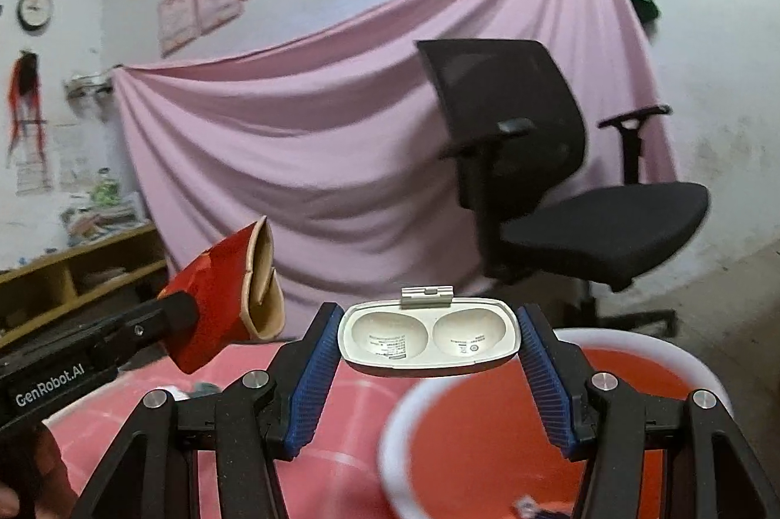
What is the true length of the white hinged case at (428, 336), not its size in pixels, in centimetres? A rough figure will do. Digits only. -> 6
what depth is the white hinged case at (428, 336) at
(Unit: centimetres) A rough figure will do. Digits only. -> 11
